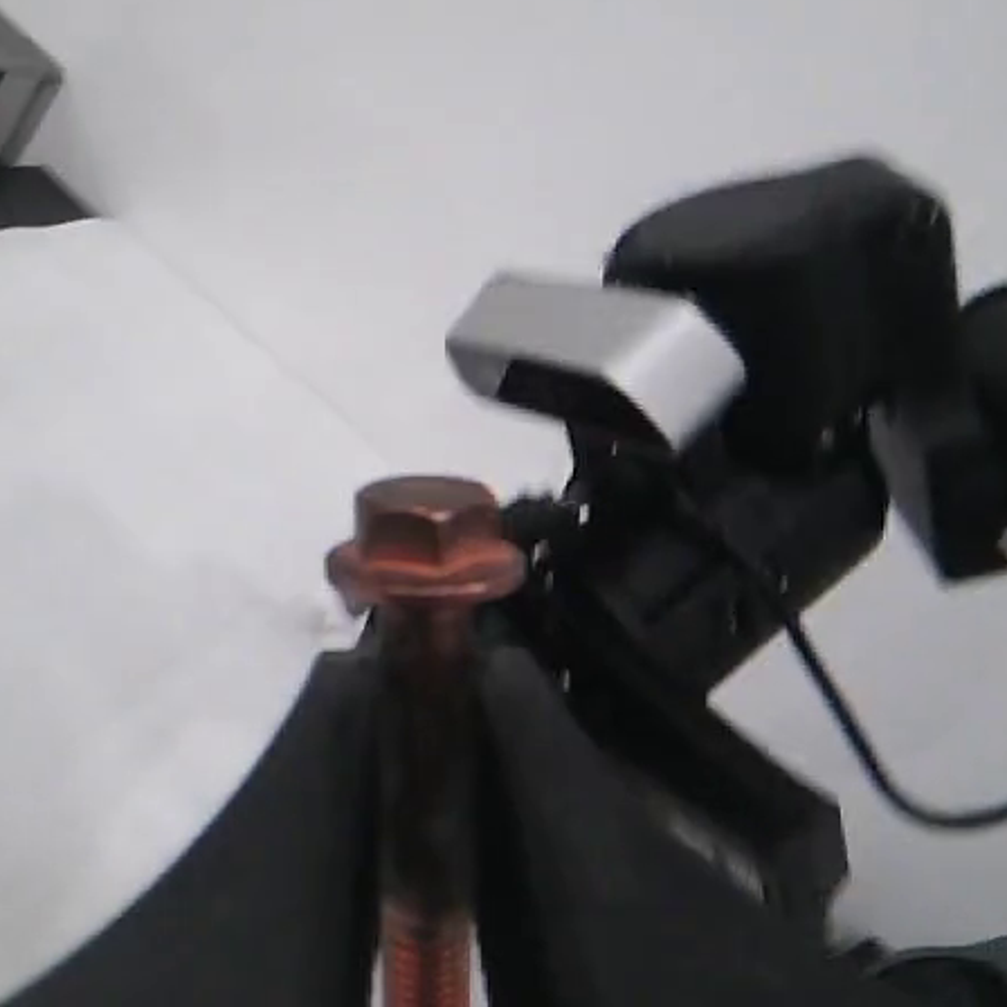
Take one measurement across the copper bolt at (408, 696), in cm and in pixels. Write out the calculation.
Real span ≈ 4.1 cm
Edge pixels: (382, 902), (436, 479)
Span in the image = sqrt((436 - 382)^2 + (902 - 479)^2) = 426 px
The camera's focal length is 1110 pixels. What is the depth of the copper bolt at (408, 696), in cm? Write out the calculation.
Distance from the camera = focal length * real span / span in the image = 1110 * 4.1 / 426 = 10.7 cm
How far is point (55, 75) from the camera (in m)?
0.771
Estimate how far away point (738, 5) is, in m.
0.565
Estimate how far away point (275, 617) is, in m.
0.592
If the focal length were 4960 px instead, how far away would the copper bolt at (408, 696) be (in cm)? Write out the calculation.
Distance from the camera = focal length * real span / span in the image = 4960 * 4.1 / 426 = 47.7 cm
